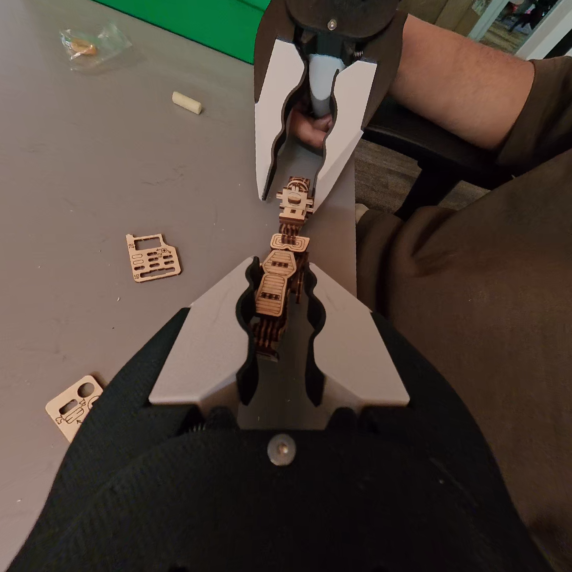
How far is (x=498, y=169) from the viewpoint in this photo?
0.958ft

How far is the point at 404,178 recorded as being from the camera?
151.1 centimetres

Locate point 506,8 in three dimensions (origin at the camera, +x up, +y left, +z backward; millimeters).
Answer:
(3912, -3102, -3379)

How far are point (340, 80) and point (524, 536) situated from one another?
21.9cm

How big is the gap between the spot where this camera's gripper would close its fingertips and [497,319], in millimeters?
149

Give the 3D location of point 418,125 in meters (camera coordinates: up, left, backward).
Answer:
(0.190, -0.156, -0.283)

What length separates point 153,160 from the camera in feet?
0.653

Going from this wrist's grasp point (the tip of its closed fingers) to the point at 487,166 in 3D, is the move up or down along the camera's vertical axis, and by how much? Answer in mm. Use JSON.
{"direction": "up", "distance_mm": 131}

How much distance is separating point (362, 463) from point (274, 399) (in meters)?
0.109

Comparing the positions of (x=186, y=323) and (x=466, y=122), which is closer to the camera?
(x=186, y=323)

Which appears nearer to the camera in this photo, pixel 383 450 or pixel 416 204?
pixel 383 450

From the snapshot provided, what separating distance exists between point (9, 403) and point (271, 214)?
0.194m

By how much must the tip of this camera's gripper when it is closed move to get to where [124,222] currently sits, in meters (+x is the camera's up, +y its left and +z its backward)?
(0.031, 0.115, -0.018)

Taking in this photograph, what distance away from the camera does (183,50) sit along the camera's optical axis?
27.0 centimetres

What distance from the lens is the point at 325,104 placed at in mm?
199

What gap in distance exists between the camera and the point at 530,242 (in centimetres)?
17.5

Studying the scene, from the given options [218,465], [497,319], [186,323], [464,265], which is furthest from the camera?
[464,265]

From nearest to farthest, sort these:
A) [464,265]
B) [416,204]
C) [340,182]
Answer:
[464,265] < [340,182] < [416,204]

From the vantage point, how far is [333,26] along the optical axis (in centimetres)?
15.4

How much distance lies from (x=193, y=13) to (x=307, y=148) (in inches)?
7.55

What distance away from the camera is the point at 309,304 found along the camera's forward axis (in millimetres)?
114

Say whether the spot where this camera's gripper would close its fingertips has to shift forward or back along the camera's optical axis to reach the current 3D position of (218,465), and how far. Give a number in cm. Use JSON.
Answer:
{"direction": "back", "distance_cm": 10.5}

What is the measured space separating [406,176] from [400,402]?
1798 mm

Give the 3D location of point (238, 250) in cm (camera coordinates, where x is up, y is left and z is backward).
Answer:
(2.7, 3.6, -18.5)

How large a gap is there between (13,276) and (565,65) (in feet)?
1.587

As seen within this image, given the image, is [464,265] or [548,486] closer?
[548,486]

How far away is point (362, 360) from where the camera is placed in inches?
2.94
